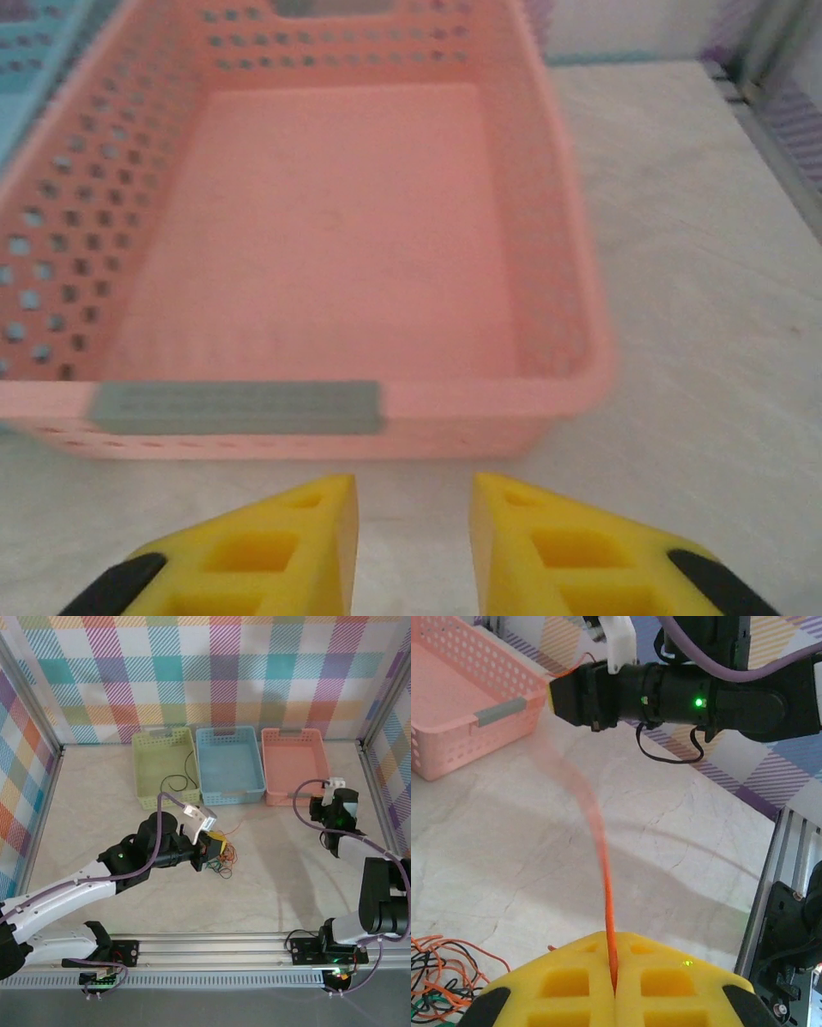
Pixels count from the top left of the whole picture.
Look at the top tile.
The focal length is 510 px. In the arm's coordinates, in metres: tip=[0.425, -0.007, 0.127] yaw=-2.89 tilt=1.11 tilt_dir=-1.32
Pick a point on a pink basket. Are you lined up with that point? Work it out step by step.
Pink basket: at (565, 257)
Spot straight below the gripper: (414, 593)
Error right in the picture: about 0.054 m
Error up in the picture: about 0.088 m
Picture right, in the arm's axes = (cos(yaw), sin(yaw)) = (cos(-2.89), sin(-2.89)) = (-0.969, -0.249)
Picture up, in the arm's axes = (-sin(yaw), cos(yaw)) = (0.249, -0.969)
Move = error right * picture right + error up * picture up = 0.054 * (-0.969, -0.249) + 0.088 * (0.249, -0.969) = (-0.030, -0.099) m
Target = tip + move = (0.425, -0.007) + (-0.030, -0.099) = (0.395, -0.106) m
Distance to move = sqrt((-0.030)^2 + (-0.099)^2) = 0.103 m
Lined up (within 0.02 m)? 0.103 >= 0.02, so no
